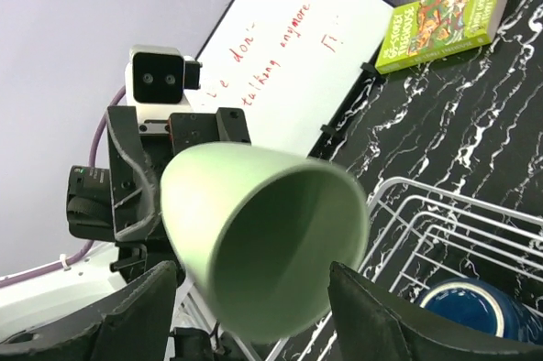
Which side of the blue cup at (471, 302) do I put my fingers on to slide it farther from the gripper, right or left, in the camera view? Answer in JSON.
Answer:
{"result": "left"}
If a spotlight crossed the photo starting at the left edge, would it light the blue cup at (471, 302) before or after lighting the centre? Answer in JSON.
Answer:
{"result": "after"}
